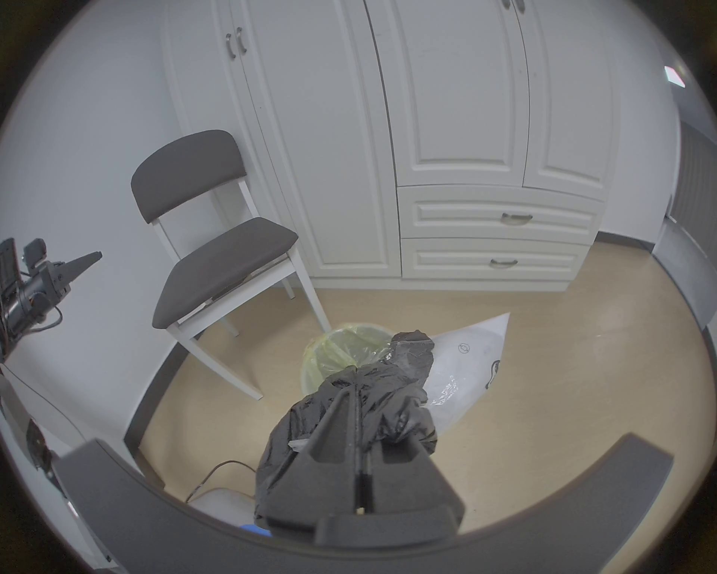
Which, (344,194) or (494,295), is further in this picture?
(494,295)

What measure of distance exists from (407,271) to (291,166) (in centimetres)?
57.9

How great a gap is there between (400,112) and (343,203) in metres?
0.332

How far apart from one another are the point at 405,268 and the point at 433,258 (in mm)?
121

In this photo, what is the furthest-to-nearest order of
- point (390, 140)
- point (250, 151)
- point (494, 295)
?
point (494, 295), point (250, 151), point (390, 140)

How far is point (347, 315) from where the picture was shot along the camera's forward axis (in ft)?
2.643

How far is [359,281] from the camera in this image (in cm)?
87.0

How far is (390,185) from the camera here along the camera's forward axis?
0.550 m

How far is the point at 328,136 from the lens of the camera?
47.8cm

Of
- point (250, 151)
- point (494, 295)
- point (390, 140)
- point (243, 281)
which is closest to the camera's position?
point (243, 281)

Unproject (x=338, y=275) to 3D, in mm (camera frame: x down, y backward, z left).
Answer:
(-57, -863, 91)

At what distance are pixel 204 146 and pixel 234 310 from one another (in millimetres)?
805

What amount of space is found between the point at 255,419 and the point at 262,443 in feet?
0.289

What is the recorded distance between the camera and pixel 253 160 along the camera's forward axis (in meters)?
0.556

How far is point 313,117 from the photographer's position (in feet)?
1.445

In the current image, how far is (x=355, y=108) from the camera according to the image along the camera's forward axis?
411mm

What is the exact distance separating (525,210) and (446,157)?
1.037 feet

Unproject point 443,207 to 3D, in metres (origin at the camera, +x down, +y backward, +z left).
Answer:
(-0.255, -0.557, -0.268)

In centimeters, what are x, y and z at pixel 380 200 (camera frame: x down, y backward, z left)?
(-28.2, -59.1, -7.0)

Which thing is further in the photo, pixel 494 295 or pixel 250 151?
pixel 494 295

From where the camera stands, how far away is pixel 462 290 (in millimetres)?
775

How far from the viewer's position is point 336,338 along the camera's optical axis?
0.449 m

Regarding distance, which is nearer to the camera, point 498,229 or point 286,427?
point 286,427
